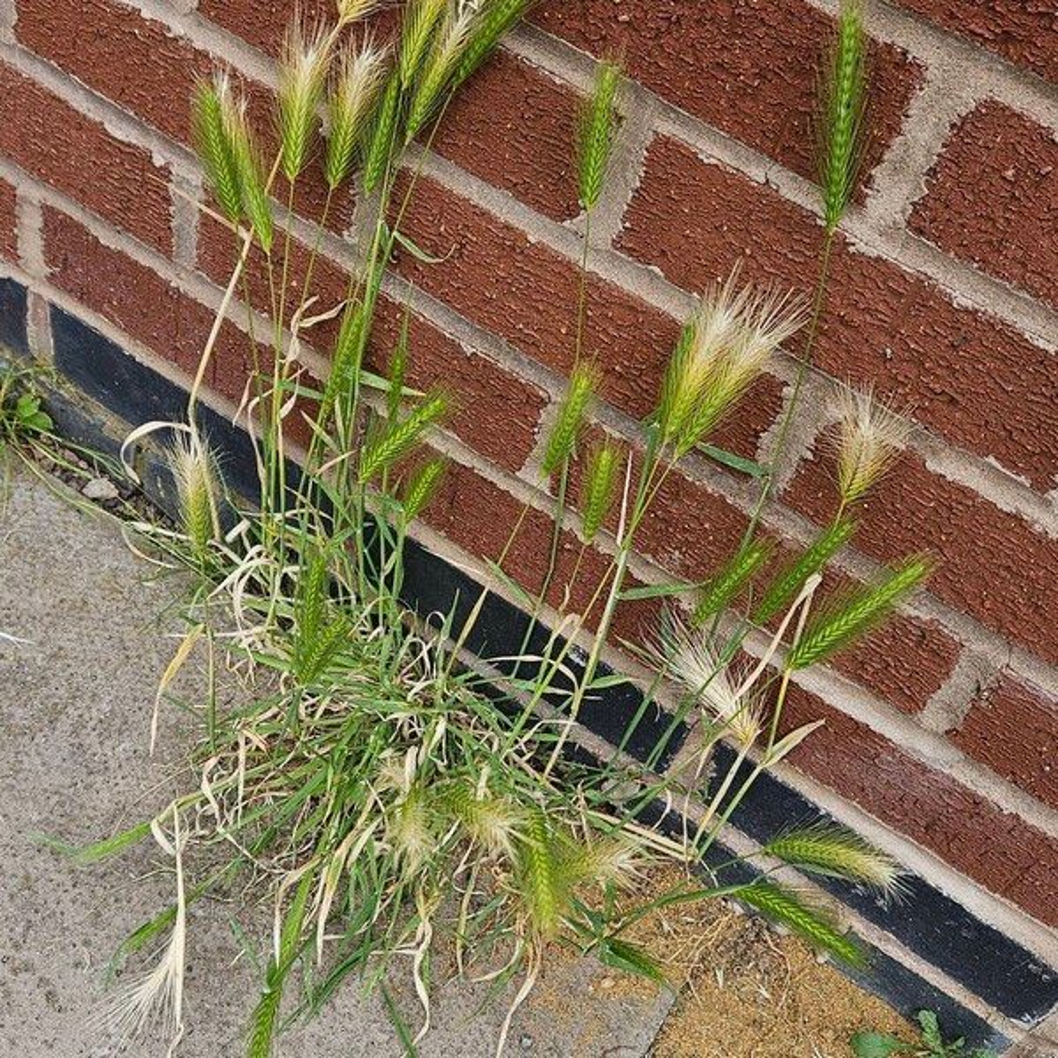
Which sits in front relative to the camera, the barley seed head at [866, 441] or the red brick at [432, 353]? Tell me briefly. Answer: It's the barley seed head.
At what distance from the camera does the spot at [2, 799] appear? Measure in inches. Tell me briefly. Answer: Its depth is about 47.0 inches.
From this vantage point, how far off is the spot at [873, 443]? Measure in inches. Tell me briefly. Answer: That's 39.5 inches.
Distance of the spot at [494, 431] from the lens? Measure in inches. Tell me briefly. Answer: Maybe 46.5 inches.
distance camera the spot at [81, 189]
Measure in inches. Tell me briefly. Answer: 49.7 inches, roughly.
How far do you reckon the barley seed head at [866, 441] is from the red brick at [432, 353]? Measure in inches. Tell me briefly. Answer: Looks like 11.6 inches.
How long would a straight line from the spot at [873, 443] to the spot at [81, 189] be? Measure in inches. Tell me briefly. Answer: I get 22.0 inches.
